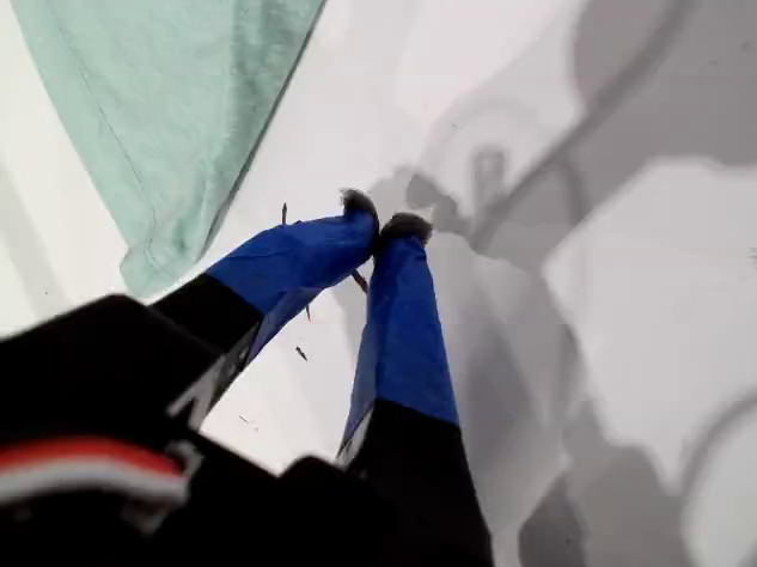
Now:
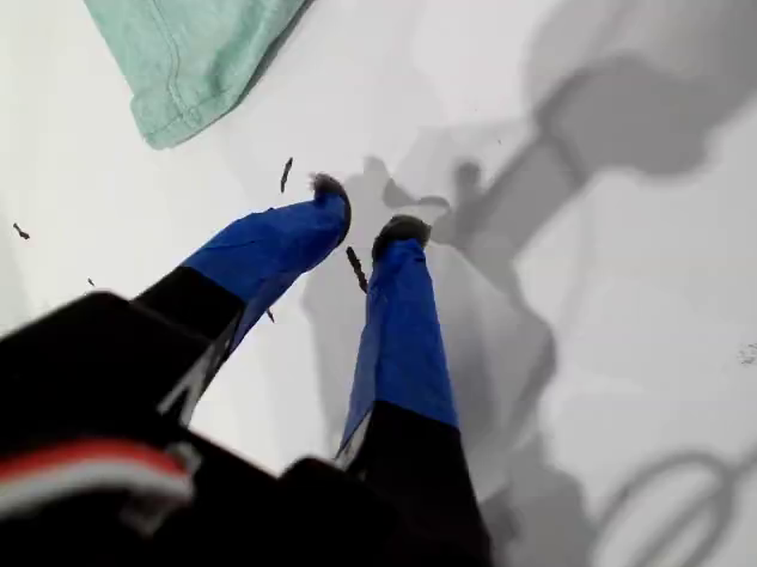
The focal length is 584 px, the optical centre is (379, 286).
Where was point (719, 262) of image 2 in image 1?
[701, 170]
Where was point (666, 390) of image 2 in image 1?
[695, 322]
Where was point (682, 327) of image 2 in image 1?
[687, 249]
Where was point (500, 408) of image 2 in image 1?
[534, 391]
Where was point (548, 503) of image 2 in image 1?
[614, 484]
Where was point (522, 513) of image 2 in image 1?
[591, 504]
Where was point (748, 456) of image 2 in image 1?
out of view
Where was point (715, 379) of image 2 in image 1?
[743, 295]
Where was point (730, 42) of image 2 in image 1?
out of view
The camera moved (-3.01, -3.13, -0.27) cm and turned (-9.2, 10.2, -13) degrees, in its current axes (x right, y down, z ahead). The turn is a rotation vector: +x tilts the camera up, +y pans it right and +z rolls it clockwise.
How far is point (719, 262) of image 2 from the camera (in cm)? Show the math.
In image 1: (701, 170)
Lens distortion: small
Corrected for the turn = (701, 170) rotated by (9.2, -10.2, 13) degrees = (612, 145)
Disparity in y = 145 − 262 = -117 px
Pixels from centre = 145 − 286 = -141 px
Depth = (focal length × move down − pixels from centre × move ahead) ÷ disparity = (584 × (-3.13) − (-141) × (-0.27)) ÷ (-117) = (-1827.92 − 38.07) ÷ (-117) = -1865.99 ÷ (-117) = 15.9 cm
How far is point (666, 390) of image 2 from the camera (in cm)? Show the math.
In image 1: (695, 322)
Lens distortion: small
Corrected for the turn = (695, 322) rotated by (9.2, -10.2, 13) degrees = (566, 283)
Disparity in y = 283 − 390 = -107 px
Pixels from centre = 283 − 286 = -3 px
Depth = (focal length × move down − pixels from centre × move ahead) ÷ disparity = (584 × (-3.13) − (-3) × (-0.27)) ÷ (-107) = (-1827.92 − 0.81) ÷ (-107) = -1828.73 ÷ (-107) = 17.1 cm
